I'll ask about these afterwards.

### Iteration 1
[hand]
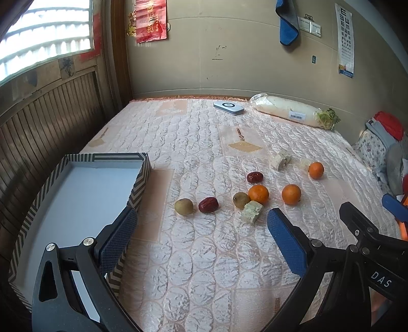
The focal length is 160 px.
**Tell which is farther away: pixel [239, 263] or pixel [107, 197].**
pixel [107, 197]

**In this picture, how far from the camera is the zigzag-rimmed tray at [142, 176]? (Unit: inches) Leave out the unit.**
9.3

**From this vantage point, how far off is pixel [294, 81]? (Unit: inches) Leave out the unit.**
26.2

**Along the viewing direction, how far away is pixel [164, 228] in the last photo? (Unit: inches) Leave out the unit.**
7.7

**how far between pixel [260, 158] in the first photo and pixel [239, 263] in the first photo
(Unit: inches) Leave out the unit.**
8.3


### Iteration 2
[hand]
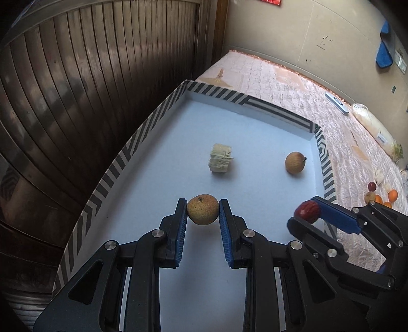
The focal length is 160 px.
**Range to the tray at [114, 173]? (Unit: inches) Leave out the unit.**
5.1

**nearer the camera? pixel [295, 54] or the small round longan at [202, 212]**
small round longan at [202, 212]

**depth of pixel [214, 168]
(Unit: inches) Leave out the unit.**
6.0

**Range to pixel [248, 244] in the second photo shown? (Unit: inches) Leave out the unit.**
2.8

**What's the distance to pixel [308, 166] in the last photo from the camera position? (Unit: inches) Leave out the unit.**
7.2

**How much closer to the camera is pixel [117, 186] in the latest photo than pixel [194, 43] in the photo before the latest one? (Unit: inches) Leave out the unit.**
17.5

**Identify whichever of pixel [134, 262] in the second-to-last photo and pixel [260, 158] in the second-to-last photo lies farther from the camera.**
pixel [260, 158] in the second-to-last photo

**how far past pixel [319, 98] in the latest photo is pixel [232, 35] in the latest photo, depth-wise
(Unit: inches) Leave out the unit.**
7.9

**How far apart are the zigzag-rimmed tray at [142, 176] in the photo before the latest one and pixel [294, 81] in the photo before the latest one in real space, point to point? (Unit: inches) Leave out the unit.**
35.0

